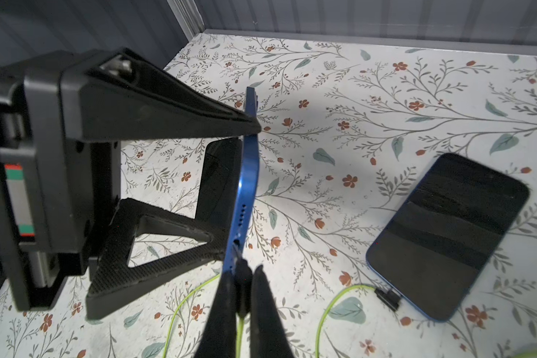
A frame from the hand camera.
How long is the black phone at pixel (430, 253) (cm)? Around 14.8 centimetres.
Can you tell how far the black phone at pixel (430, 253) is from the camera (cm)? Around 22.4 centimetres.
